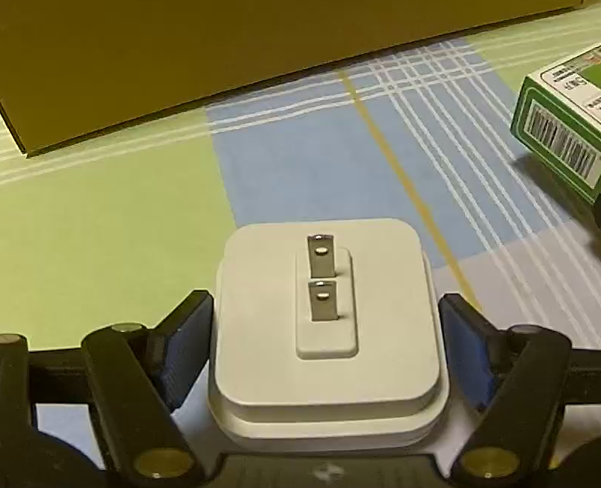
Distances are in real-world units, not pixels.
range the spot at <261, 208> to the spot at <10, 208> - 115 mm
3D dist the spot at <122, 175> to the spot at <4, 9> - 88 mm
the spot at <122, 175> observed depth - 234 mm
